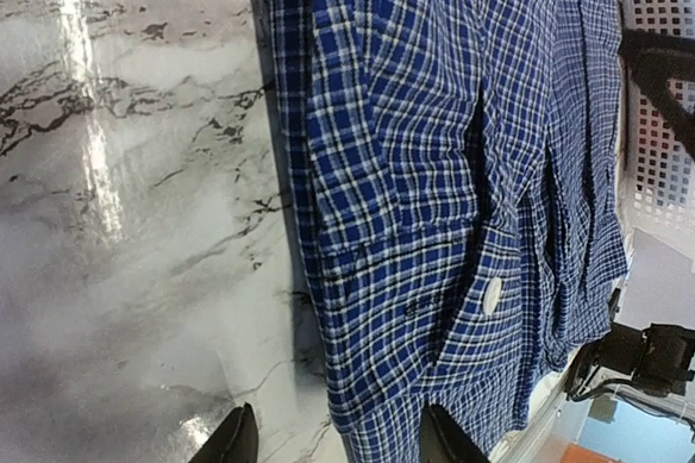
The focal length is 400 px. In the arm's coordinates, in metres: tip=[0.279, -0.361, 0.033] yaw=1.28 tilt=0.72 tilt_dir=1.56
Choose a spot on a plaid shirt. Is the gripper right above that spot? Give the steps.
Plaid shirt: at (448, 66)
Spot straight below the gripper: (285, 383)
Error right in the image ≈ 0.047 m
Error up in the image ≈ 0.089 m
Image right, in the arm's axes = (cos(yaw), sin(yaw)) = (cos(1.28), sin(1.28)) = (0.287, 0.958)
Image up, in the arm's axes = (-sin(yaw), cos(yaw)) = (-0.958, 0.287)
Move = error right · image right + error up · image up = 0.047 · (0.287, 0.958) + 0.089 · (-0.958, 0.287) = (-0.072, 0.071) m
Goal = tip + move = (0.279, -0.361) + (-0.072, 0.071) = (0.207, -0.290) m
Length of the move = √((-0.072)² + 0.071²) = 0.101 m
Lined up (within 0.02 m)? 0.101 ≥ 0.02, so no
